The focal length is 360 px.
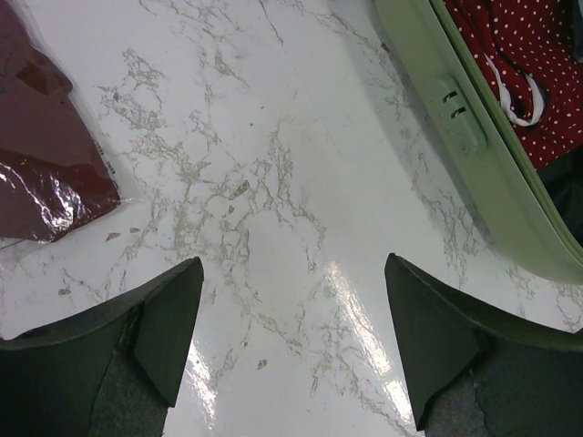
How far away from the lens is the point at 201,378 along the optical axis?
32.3 cm

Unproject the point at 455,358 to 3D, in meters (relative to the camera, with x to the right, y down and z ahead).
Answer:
(0.038, 0.033, 0.084)

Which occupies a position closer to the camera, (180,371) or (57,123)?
(180,371)

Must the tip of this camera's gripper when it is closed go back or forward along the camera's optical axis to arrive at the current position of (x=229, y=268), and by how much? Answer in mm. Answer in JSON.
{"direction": "forward", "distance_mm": 193}

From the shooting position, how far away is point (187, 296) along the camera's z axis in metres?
0.128

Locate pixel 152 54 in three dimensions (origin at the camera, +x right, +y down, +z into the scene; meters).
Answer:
(-0.149, -0.172, 0.366)

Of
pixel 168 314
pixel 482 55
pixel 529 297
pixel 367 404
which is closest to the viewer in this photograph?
pixel 168 314

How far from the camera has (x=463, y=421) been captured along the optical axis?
3.21 inches

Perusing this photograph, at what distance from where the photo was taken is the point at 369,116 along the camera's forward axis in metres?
0.393

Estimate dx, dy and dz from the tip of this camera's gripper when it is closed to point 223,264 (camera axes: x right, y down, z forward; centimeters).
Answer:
(-6.8, 2.4, 19.3)

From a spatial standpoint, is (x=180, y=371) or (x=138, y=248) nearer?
(x=180, y=371)

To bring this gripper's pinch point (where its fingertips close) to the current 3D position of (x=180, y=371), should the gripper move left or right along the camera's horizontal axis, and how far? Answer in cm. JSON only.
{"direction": "left", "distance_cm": 3.7}

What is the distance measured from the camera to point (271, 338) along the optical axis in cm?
33.8

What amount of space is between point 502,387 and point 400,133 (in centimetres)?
36.3

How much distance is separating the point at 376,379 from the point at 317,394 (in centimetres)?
6.0

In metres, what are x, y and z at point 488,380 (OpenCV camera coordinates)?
(0.038, 0.032, 0.070)

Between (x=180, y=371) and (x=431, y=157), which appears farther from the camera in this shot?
(x=431, y=157)

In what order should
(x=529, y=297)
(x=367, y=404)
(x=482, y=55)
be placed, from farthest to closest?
(x=529, y=297)
(x=367, y=404)
(x=482, y=55)

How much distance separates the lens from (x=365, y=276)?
363mm

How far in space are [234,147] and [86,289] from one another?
19.2 centimetres

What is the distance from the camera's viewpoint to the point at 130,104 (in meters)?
0.354

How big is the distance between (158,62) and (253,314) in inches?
10.80

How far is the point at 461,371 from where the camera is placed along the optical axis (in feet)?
0.267

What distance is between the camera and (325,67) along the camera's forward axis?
39.5 cm

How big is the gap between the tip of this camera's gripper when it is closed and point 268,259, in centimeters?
20.3

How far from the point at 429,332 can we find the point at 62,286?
33.0 cm

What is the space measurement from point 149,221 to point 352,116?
237 mm
